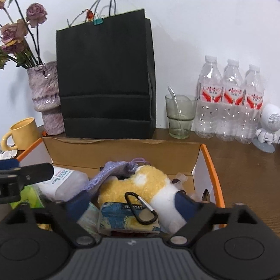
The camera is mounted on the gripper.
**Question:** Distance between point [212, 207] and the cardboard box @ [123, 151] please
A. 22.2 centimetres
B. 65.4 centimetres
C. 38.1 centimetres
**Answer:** A.

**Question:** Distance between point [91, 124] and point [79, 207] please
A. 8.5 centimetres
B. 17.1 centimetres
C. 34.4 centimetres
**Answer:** C.

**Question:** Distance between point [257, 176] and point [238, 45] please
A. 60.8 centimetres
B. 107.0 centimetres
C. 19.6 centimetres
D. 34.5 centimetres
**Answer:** D.

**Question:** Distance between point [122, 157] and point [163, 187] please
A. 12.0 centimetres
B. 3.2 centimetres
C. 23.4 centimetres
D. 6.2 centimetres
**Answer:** A.

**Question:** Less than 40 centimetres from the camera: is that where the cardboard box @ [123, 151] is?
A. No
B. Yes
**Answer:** B.

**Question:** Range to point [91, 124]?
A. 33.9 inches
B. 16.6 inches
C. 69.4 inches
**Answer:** B.

